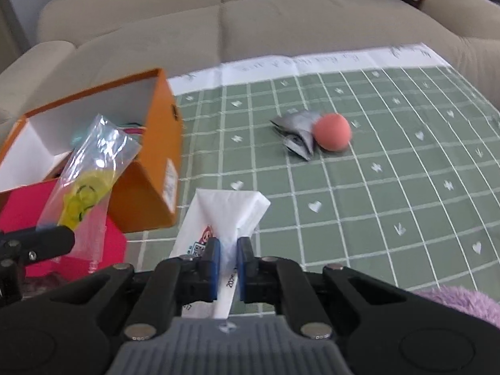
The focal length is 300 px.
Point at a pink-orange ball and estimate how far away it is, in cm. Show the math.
Position in the image: (333, 132)
Endpoints: (319, 119), (347, 146)
Apparent size = √((347 - 319)² + (146 - 119)²) = 39 px
Real size ≈ 5.0 cm
Distance from the camera = focal length · real size / apparent size = 300 · 5.0 / 39 = 38.5 cm
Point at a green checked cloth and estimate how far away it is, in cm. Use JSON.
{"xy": [417, 206], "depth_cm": 30.0}
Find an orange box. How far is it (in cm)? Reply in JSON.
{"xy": [39, 141], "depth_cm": 48.2}
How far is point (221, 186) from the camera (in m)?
0.384
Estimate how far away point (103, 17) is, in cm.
112.4
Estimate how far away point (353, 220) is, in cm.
30.9
